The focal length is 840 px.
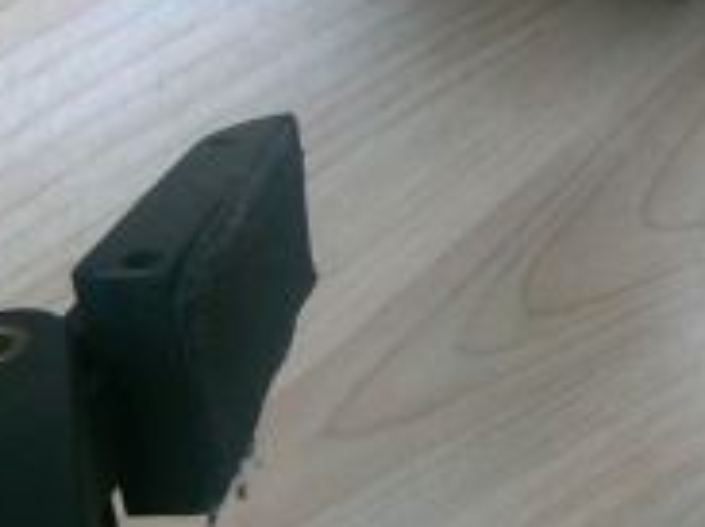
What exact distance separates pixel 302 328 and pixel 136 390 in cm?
9.5

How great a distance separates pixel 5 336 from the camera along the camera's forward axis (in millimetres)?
82

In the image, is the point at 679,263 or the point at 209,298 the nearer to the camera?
the point at 209,298

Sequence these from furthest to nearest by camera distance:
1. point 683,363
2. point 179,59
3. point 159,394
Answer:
point 179,59
point 683,363
point 159,394

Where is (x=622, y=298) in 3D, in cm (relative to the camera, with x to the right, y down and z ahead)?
(5.4, 0.7, 16.3)

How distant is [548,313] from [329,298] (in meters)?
0.045

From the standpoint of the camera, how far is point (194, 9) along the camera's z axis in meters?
0.182

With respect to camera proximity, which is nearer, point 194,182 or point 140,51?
point 194,182

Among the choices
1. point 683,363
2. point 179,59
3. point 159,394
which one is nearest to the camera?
point 159,394

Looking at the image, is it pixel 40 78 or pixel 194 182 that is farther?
pixel 40 78

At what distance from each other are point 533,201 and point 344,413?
5.7cm

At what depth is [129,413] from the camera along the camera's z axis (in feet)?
0.270

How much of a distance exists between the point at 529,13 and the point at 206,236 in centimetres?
10.9

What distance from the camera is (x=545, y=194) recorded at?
166mm

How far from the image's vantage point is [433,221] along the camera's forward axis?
0.560 ft

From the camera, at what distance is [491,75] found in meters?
0.169

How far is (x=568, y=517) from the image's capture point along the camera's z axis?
16.4cm

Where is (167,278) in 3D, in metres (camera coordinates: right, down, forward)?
(-0.015, 0.001, 0.077)

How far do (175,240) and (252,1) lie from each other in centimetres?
11.0

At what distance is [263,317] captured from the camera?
0.311 feet

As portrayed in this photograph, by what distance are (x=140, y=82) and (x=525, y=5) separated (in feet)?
0.270

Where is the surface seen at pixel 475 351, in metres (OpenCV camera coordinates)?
(0.025, 0.018, 0.168)

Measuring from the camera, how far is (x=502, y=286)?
16.8 cm
